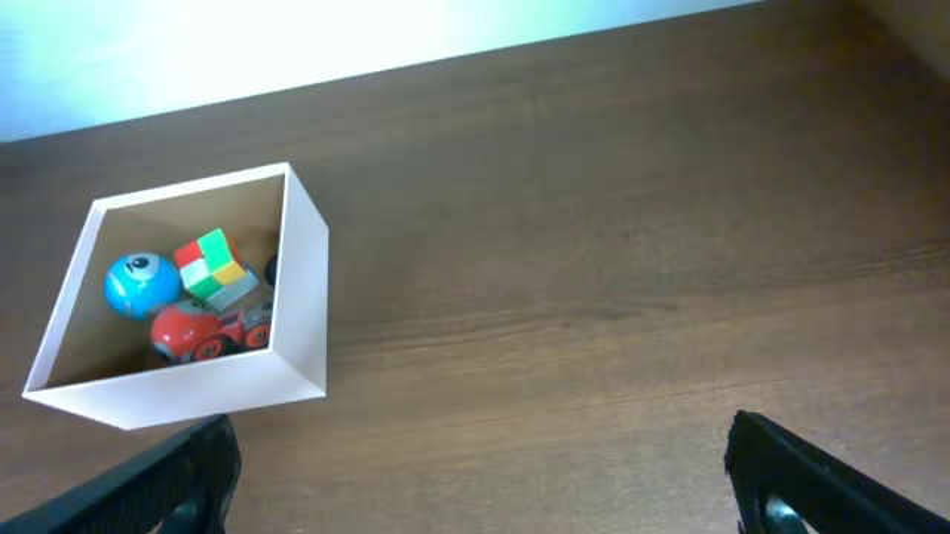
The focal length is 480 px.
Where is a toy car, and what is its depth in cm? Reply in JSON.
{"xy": [196, 335], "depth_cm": 41.3}
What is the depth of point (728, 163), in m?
0.50
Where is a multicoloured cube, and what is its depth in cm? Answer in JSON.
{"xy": [218, 279], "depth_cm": 45.3}
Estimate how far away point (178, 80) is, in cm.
64.0
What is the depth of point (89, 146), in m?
0.66
